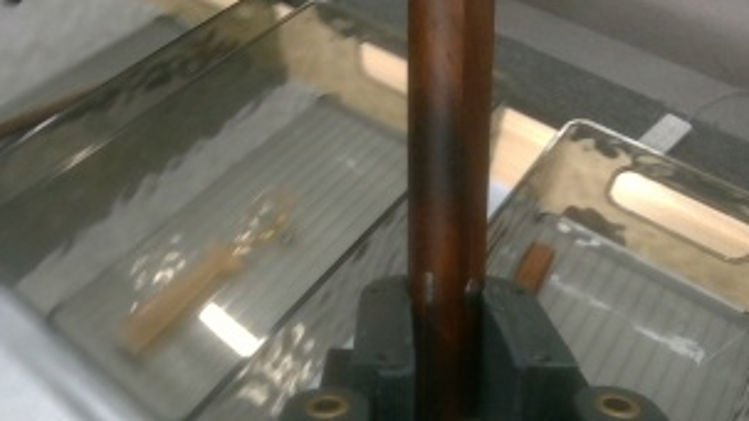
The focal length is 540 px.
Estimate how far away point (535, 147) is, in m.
0.39
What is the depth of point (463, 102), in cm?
7.7
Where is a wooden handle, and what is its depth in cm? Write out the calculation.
Position in the image: (164, 310)
Endpoints: (124, 344), (234, 249)
Apparent size = √((234 - 124)² + (344 - 249)²) = 145 px
Physical size ≈ 8.2 cm
Distance = focal length · physical size / apparent size = 540 · 8.2 / 145 = 30.5 cm
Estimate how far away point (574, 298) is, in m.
0.32
